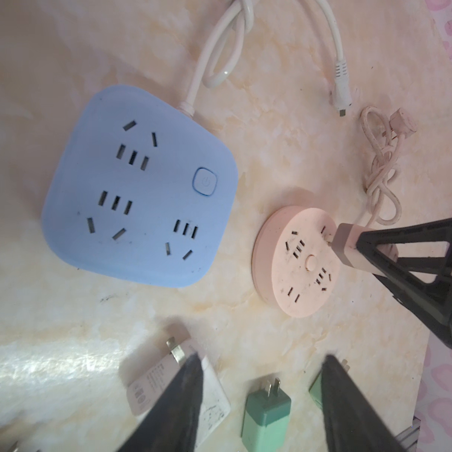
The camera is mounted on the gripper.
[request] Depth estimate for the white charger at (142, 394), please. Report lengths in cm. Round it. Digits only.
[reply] 17
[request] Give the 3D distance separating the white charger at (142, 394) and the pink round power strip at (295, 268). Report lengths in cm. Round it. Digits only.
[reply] 14
